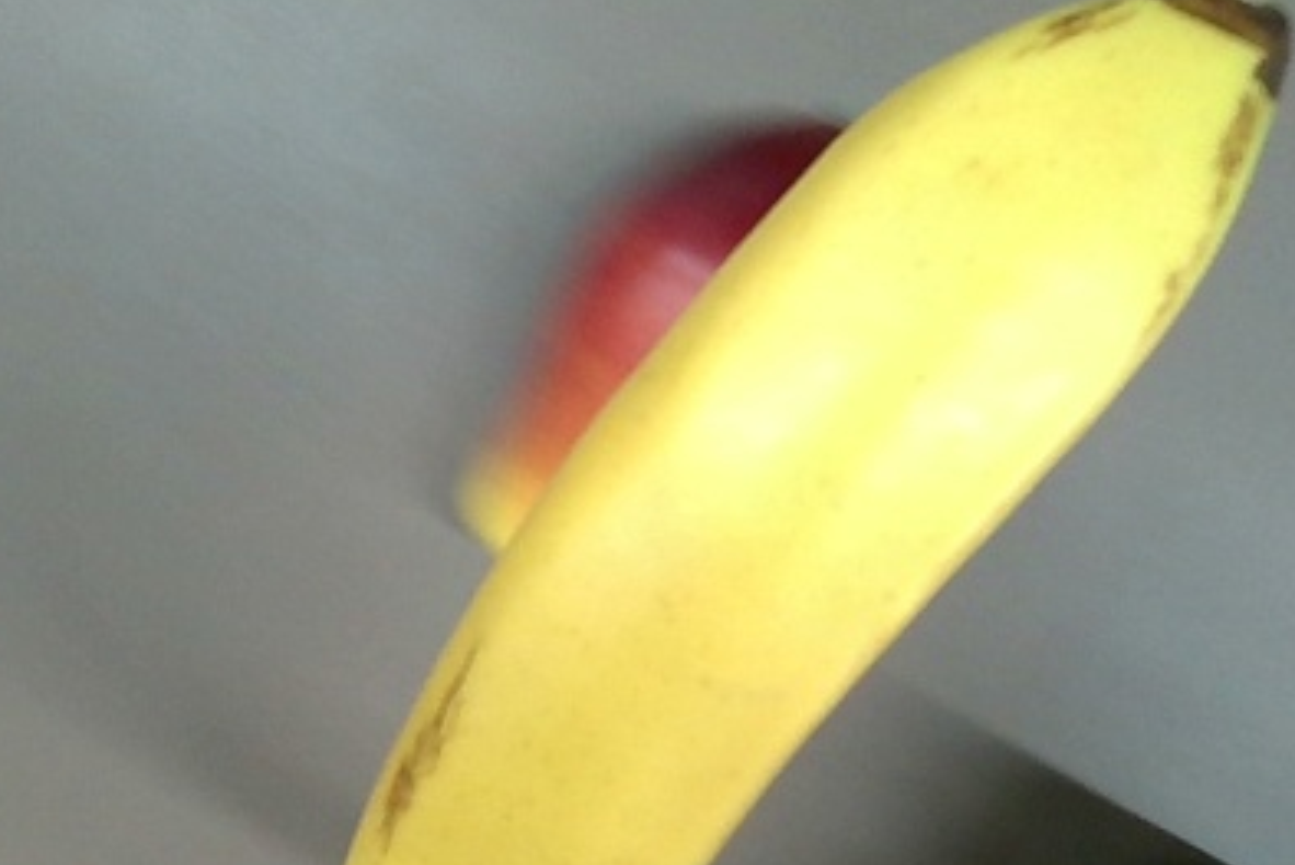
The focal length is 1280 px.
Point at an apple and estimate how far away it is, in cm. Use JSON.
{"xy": [675, 225], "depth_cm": 26.2}
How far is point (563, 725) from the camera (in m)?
0.121
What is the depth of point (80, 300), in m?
0.335
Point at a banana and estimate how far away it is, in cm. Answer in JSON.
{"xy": [974, 268], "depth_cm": 10.6}
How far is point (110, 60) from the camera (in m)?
0.324
